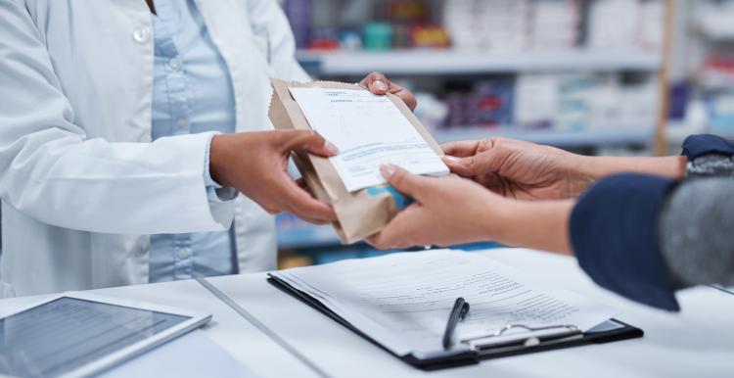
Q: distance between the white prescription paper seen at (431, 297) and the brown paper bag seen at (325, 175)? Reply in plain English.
Roughly 0.169 m.
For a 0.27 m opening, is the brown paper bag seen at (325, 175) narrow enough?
yes
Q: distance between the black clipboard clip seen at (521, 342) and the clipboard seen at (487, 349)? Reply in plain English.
Approximately 0.034 m.
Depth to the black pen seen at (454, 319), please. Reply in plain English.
I'd say 1.064 m.
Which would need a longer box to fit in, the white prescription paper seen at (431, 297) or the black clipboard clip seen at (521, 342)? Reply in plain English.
It's the white prescription paper.
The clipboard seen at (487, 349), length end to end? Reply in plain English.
0.343 m.
